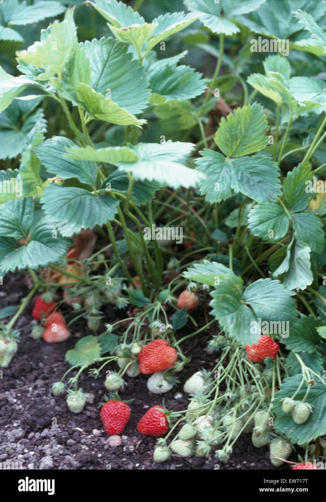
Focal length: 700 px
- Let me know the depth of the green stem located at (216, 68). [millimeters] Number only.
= 737
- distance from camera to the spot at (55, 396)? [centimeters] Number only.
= 65.6
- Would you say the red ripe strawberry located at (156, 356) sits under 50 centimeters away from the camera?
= no
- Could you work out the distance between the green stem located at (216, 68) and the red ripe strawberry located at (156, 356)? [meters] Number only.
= 0.315
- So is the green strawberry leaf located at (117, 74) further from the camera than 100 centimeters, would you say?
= no
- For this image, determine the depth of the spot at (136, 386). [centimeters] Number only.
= 66.2
